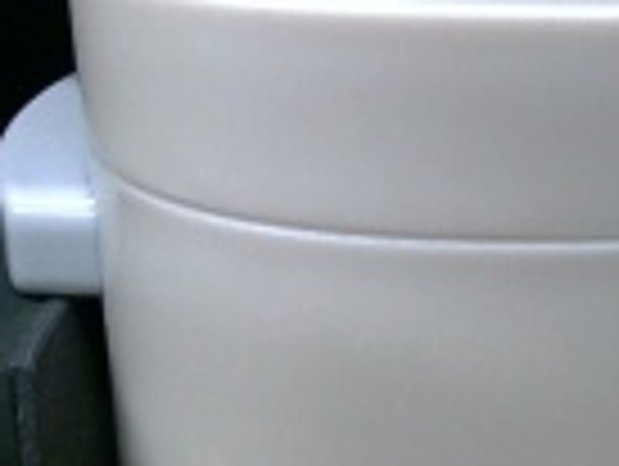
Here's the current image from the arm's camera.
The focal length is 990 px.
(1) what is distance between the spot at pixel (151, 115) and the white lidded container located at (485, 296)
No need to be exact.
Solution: Going straight from the spot at pixel (151, 115) to the white lidded container located at (485, 296) covers 24 mm.
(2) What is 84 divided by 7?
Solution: 12
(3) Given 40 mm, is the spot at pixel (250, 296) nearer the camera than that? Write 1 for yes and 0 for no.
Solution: 0
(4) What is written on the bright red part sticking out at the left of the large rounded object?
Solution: That part is white, with no visible writing.
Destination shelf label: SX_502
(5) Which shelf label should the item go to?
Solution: SX_502
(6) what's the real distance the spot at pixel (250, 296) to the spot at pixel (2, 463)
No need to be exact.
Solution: The distance from the spot at pixel (250, 296) to the spot at pixel (2, 463) is 24 mm.
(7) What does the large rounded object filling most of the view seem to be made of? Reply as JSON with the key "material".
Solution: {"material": "plastic"}
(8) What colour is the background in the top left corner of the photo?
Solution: The background in the top left corner is black.
